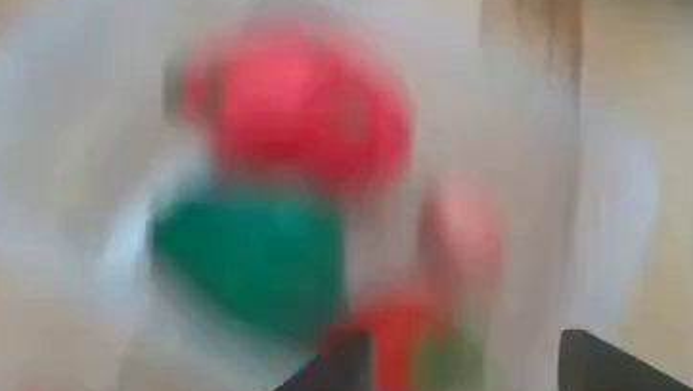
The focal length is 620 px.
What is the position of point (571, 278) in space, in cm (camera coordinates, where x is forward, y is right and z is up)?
(20.8, 7.9, -2.9)

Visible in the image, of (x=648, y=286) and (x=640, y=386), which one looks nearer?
(x=640, y=386)

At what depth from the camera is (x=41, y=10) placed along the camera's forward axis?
248mm

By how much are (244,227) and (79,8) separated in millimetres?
139

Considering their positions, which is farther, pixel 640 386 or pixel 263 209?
pixel 263 209

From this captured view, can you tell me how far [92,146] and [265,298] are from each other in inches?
3.87

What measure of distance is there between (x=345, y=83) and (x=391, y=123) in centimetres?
1.7

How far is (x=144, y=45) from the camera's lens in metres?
0.245

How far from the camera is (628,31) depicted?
27.0 cm

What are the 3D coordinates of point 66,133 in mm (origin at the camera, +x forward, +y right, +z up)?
(223, -94, 20)

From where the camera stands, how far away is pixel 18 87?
0.231m

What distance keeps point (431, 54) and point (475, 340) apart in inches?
4.70

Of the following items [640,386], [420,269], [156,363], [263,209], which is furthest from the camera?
[420,269]

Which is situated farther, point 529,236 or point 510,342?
point 529,236

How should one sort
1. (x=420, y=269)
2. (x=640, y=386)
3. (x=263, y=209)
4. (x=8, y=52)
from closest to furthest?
(x=640, y=386) < (x=263, y=209) < (x=420, y=269) < (x=8, y=52)

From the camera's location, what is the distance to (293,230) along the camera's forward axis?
0.537ft

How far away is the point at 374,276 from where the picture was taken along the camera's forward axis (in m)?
0.204

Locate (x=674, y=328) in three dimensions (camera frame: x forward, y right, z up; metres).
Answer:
(0.201, 0.114, -0.046)

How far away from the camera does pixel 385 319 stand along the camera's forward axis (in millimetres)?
173

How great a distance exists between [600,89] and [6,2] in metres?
0.232

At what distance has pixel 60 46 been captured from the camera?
241mm

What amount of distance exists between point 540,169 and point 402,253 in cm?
6.6

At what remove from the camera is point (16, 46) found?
23.9 centimetres
